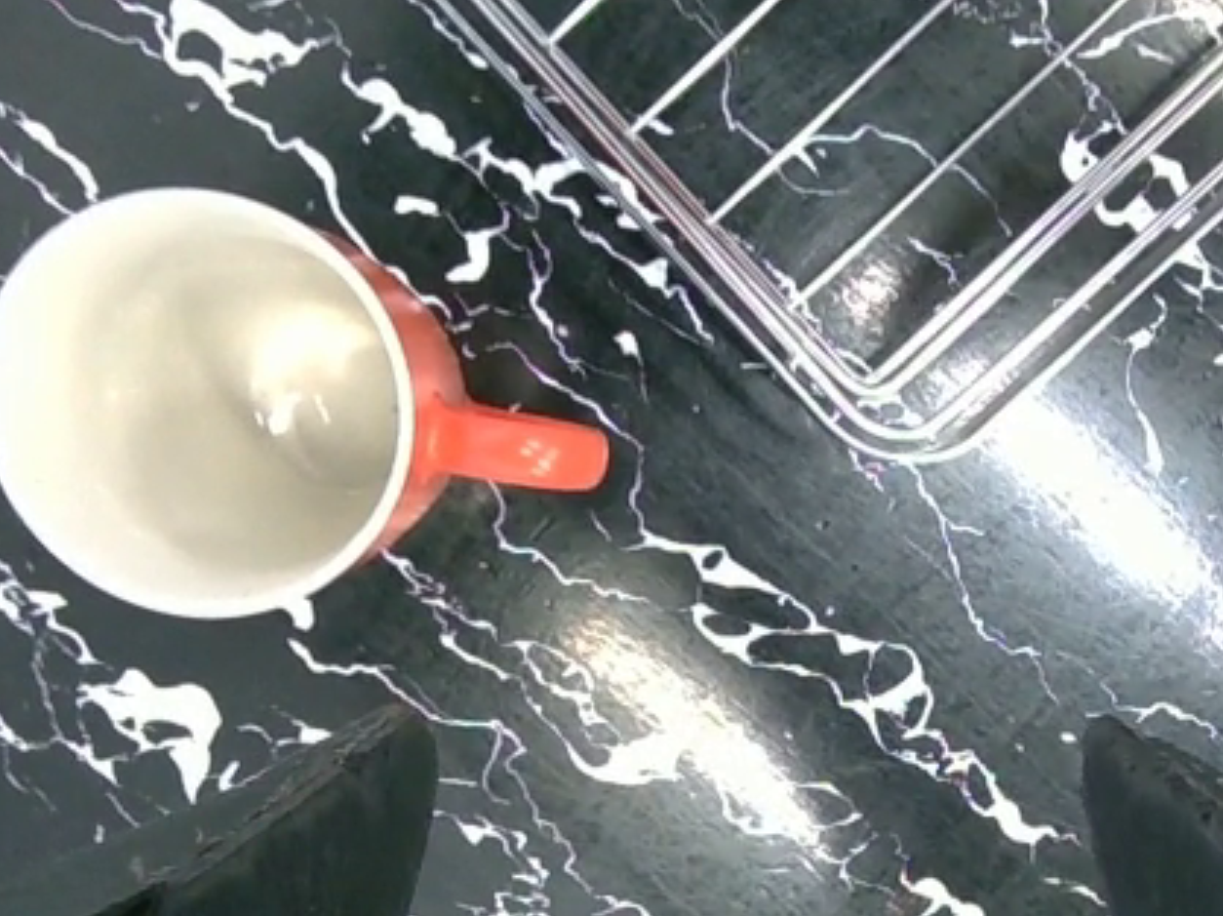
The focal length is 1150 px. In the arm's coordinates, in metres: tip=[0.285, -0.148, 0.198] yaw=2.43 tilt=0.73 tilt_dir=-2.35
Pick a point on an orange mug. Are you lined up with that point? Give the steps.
Orange mug: at (223, 402)
Where the gripper would land, going straight down: (729, 564)
Gap right in the image: about -0.134 m
Gap up in the image: about 0.045 m
Image right, in the arm's axes = (cos(yaw), sin(yaw)) = (cos(2.43), sin(2.43)) = (-0.757, 0.653)
Image up, in the arm's axes = (-sin(yaw), cos(yaw)) = (-0.653, -0.757)
Move = gap right * image right + gap up * image up = -0.134 * (-0.757, 0.653) + 0.045 * (-0.653, -0.757) = (0.072, -0.122) m
Target = tip + move = (0.285, -0.148) + (0.072, -0.122) = (0.357, -0.270) m
Distance to move = sqrt(0.072^2 + (-0.122)^2) = 0.142 m
Lined up (within 0.02 m)? 0.142 >= 0.02, so no
